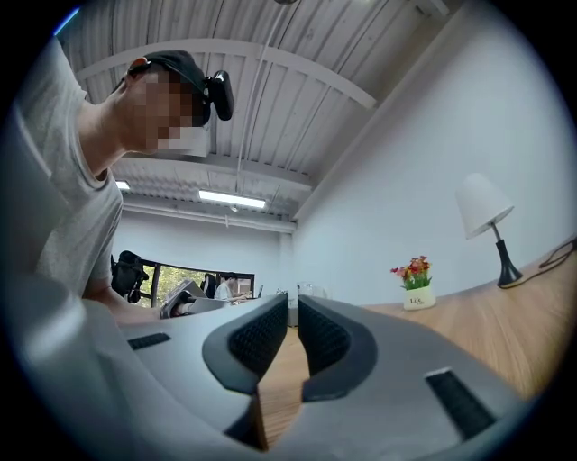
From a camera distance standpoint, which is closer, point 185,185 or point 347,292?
point 347,292

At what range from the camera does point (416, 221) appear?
0.912 meters

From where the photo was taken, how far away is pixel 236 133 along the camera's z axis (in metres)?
1.731

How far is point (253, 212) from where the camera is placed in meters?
3.478

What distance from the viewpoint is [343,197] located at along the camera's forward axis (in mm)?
1835

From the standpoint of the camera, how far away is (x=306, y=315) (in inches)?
3.57

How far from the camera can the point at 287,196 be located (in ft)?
10.302

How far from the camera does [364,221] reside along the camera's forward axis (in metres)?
1.467

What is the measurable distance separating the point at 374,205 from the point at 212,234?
357.4cm

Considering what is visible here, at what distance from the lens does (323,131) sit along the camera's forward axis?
176.3 centimetres

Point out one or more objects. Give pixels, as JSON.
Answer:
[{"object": "white lamp", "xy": [487, 216]}]

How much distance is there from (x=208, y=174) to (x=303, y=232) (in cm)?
232.3

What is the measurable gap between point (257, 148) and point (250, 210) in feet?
6.000

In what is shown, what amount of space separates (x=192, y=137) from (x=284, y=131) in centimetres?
133.9

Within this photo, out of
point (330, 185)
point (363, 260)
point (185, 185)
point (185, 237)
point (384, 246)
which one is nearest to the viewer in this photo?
point (384, 246)

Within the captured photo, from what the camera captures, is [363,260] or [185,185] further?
[185,185]

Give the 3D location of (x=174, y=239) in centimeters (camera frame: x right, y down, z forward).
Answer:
(-305.6, 25.4, 293.5)

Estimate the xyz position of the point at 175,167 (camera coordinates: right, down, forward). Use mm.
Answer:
(-2297, -1220, 2093)
